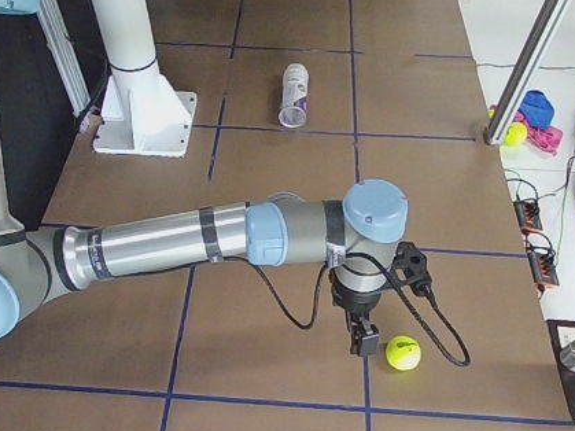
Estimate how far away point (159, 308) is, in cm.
113.3
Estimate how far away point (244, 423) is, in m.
0.989
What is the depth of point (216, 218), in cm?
72.4
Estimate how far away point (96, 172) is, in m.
1.373
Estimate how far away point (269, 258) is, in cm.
61.3
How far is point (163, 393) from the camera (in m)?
1.025
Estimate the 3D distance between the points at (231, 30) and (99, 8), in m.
0.689
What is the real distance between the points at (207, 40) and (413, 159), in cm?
82.7
